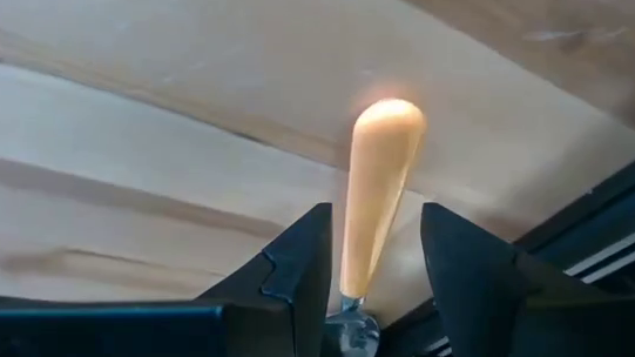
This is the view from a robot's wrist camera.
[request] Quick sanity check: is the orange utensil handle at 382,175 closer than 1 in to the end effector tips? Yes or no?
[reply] yes
